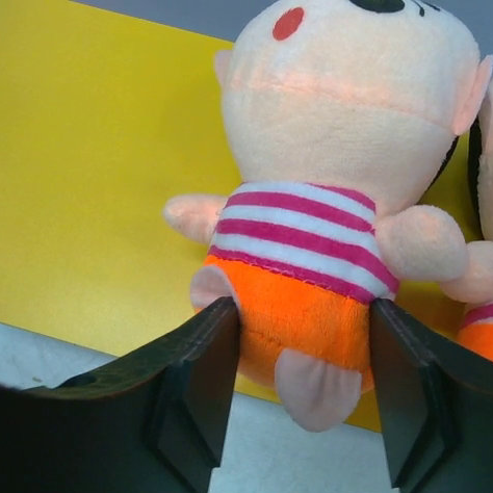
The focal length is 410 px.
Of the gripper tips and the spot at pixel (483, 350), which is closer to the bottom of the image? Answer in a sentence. The spot at pixel (483, 350) is closer to the bottom edge than the gripper tips.
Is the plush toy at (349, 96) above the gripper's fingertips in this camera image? Yes.
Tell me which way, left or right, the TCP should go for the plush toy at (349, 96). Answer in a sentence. The lateral correction needed for the plush toy at (349, 96) is to the right.
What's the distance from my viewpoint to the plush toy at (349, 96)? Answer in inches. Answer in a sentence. In this image, the depth of the plush toy at (349, 96) is roughly 5.2 in.
